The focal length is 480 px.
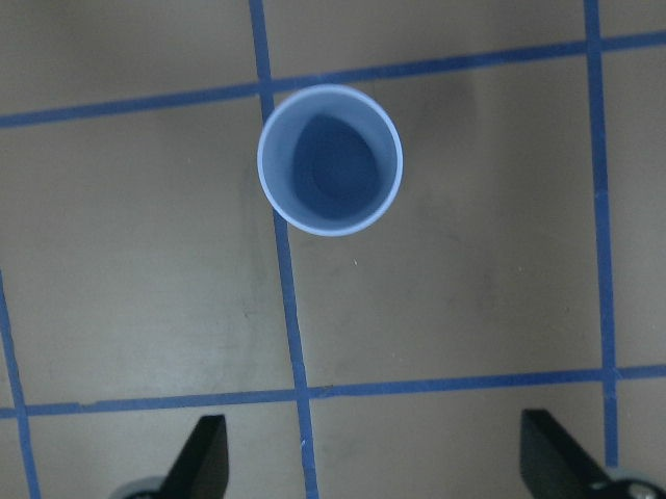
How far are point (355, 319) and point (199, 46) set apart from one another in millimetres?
239

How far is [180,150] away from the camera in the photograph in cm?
37.3

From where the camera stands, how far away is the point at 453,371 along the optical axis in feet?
1.232

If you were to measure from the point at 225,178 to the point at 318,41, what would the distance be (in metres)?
0.123

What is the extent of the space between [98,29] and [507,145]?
0.319 meters

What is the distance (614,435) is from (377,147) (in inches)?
11.25

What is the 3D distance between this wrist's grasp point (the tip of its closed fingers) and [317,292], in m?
0.220

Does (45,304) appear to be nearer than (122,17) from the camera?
No

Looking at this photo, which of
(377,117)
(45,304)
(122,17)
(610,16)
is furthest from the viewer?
(45,304)

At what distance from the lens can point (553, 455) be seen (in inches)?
4.85

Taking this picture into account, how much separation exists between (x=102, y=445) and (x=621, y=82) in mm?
495

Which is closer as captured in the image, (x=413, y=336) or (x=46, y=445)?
(x=413, y=336)

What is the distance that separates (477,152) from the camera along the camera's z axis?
0.355 meters

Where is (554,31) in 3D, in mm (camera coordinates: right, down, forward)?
(155, -154, 341)

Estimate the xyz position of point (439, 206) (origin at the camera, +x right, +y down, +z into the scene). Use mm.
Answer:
(78, -32, 362)

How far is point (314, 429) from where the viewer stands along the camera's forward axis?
0.391 metres

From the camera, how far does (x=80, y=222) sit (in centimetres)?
38.6

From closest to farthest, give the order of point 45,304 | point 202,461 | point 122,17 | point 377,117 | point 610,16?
point 202,461 < point 377,117 < point 610,16 < point 122,17 < point 45,304

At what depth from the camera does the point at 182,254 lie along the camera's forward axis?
0.383m

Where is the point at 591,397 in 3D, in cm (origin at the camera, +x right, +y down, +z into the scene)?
(19.6, 11.3, 36.9)

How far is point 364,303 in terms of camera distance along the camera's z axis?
37.5 centimetres

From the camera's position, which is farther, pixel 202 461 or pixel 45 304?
pixel 45 304

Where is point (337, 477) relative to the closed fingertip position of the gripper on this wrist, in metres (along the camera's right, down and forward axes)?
(-0.010, 0.128, 0.234)

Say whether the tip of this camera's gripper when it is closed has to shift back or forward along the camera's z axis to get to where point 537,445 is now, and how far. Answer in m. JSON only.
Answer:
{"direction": "back", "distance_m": 0.027}

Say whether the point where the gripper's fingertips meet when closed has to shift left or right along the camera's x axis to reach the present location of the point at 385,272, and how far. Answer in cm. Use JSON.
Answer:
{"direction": "right", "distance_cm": 2.7}

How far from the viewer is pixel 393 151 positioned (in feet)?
0.895

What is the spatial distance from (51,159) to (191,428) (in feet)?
0.802
